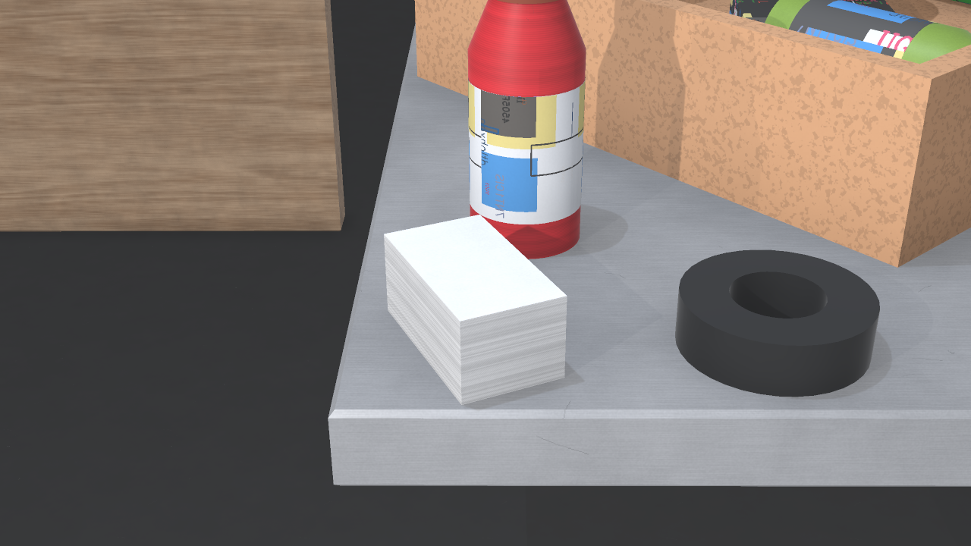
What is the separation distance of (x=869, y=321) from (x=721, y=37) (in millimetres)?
154

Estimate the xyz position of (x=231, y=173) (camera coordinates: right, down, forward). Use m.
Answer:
(-0.498, -0.196, 2.316)

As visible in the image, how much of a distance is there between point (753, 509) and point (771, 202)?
1.201 meters

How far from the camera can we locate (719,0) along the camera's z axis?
774 millimetres

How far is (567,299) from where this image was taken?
0.430 meters

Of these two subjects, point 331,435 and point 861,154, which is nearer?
point 331,435

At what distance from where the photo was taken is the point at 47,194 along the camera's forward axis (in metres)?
2.342

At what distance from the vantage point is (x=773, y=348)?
0.366 metres

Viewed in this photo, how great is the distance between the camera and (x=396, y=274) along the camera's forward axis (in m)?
0.406

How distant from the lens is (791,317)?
41.2 centimetres

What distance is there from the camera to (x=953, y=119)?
0.436 m

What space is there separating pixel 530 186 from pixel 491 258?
0.198 feet

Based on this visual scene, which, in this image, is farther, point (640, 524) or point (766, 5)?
point (640, 524)

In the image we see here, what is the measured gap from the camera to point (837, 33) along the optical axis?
576mm

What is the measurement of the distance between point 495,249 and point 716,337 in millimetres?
79

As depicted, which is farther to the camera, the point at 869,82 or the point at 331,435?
the point at 869,82

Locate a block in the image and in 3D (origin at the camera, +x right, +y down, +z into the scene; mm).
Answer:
(476,308), at (-3, 11, 363)

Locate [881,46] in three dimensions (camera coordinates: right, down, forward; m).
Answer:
(0.187, -0.107, 0.559)
